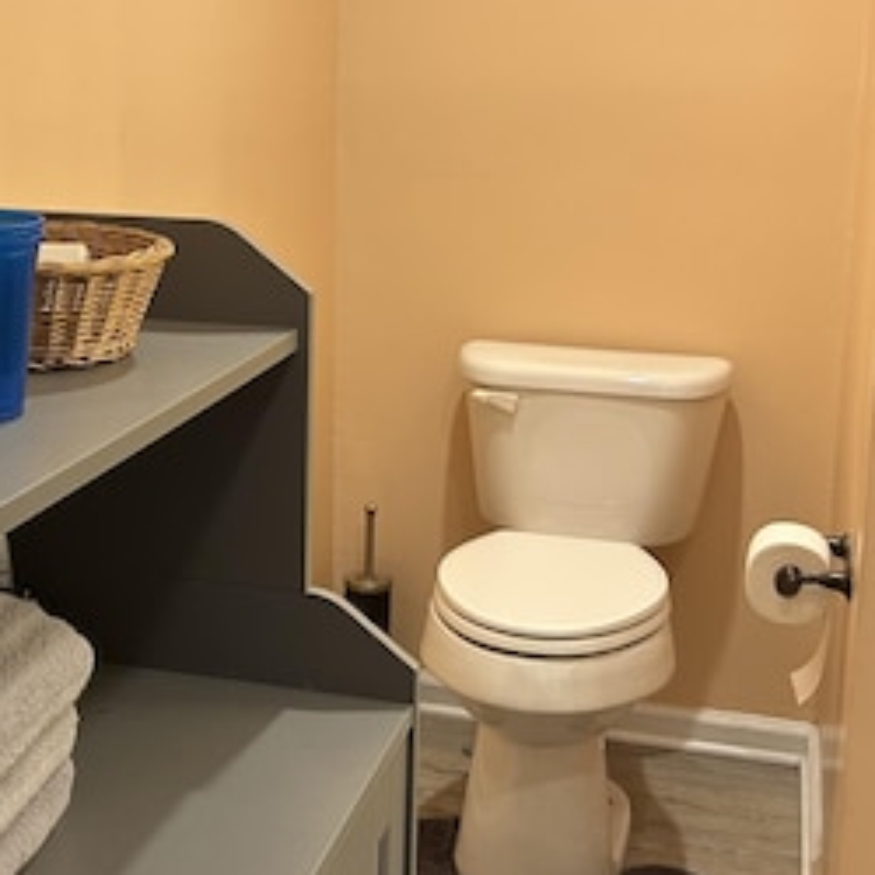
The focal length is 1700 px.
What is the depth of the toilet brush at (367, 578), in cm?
316.9
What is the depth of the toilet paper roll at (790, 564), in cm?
234.6
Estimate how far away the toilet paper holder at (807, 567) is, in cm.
233.4
